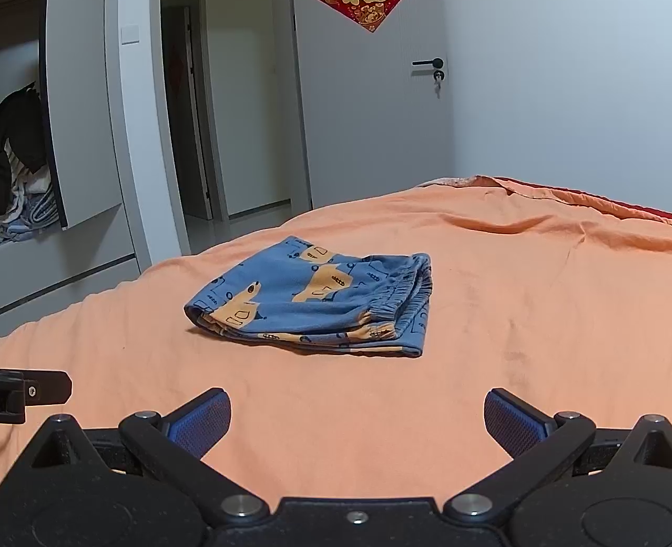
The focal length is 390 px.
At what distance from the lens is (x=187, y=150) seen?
339.0cm

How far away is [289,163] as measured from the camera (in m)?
2.457

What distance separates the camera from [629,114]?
3.910 ft

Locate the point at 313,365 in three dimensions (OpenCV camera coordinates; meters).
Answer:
(-0.019, 0.076, 0.320)

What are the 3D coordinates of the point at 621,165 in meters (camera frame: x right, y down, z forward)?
(1.204, -0.484, 1.305)

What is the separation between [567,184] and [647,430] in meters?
1.831

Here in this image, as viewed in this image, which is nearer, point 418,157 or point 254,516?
point 254,516

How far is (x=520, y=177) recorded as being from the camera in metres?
1.725

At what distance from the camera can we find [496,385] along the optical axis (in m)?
0.272

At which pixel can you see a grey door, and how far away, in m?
(368, 107), 1.959 m

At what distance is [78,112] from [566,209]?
1681mm

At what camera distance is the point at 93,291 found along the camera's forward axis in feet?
5.008

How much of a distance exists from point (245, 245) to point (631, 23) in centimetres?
173.6

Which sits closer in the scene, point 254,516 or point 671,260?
point 254,516

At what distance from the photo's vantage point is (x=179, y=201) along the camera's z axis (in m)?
1.748

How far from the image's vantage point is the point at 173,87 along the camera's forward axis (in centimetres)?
322.4

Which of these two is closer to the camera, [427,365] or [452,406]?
[452,406]

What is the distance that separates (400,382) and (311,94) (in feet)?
6.804
